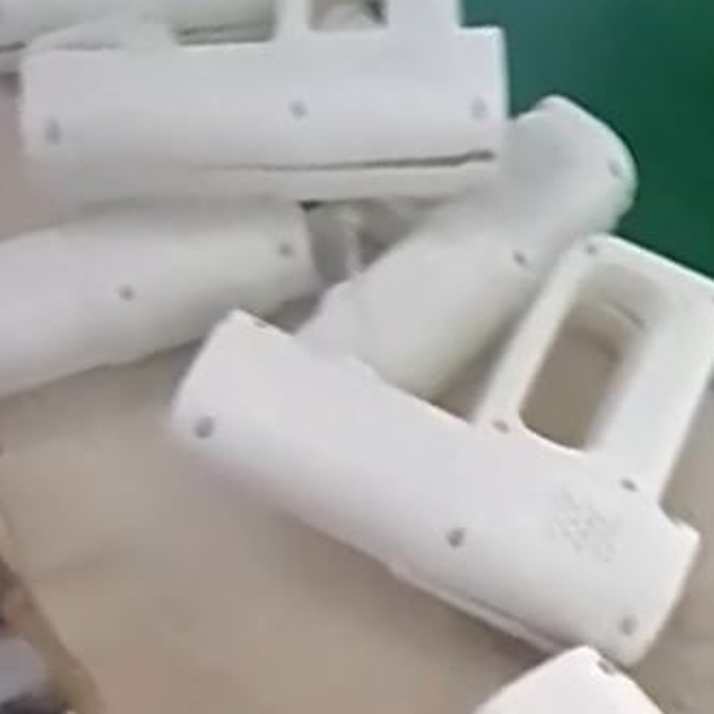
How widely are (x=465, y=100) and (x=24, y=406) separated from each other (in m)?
0.245

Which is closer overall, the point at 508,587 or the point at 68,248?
the point at 508,587

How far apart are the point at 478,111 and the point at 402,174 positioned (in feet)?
0.158

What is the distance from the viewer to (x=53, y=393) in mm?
628

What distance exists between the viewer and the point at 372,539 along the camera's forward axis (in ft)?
1.699

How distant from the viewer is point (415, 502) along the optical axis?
0.514 meters

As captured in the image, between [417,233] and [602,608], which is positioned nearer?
[602,608]

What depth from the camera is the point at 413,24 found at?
2.007 ft

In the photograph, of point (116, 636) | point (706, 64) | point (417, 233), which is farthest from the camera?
point (706, 64)

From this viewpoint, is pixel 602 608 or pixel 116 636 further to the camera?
pixel 116 636

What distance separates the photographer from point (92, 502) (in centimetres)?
59.8

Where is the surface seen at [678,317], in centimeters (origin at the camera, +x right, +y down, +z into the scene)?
(14.1, -1.7, 58.0)

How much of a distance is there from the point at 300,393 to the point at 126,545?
12.4 cm

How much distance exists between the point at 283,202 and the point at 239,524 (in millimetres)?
148

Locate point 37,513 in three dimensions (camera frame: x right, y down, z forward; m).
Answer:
(-0.142, 0.070, 0.592)

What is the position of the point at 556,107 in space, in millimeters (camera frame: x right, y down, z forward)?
(98, -122, 664)

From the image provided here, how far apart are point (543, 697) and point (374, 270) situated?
22.9cm

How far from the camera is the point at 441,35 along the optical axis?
0.602 meters

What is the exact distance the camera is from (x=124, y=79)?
598 millimetres

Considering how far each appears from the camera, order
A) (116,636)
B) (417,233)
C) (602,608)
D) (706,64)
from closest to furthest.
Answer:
1. (602,608)
2. (116,636)
3. (417,233)
4. (706,64)

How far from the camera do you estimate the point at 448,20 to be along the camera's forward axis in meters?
0.606

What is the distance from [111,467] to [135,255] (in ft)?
0.317

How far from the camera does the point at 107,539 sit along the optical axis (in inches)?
23.19
